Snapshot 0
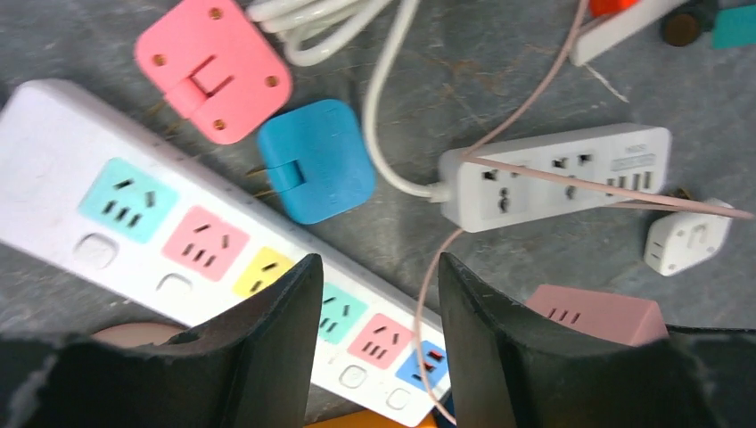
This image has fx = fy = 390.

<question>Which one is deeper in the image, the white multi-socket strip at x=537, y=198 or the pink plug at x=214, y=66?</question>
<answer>white multi-socket strip</answer>
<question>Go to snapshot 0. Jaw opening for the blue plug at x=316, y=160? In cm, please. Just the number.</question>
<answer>5.8</answer>
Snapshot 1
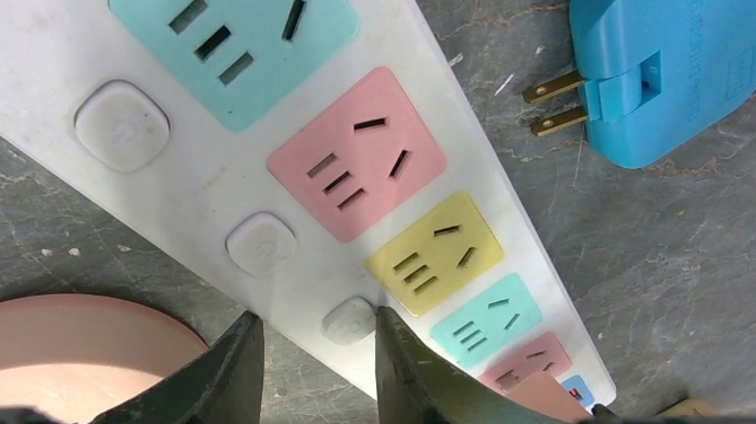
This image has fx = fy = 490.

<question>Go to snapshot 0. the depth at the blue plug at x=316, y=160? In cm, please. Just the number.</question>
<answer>22.1</answer>
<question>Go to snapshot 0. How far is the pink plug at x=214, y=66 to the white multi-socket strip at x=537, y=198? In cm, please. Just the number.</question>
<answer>20.4</answer>
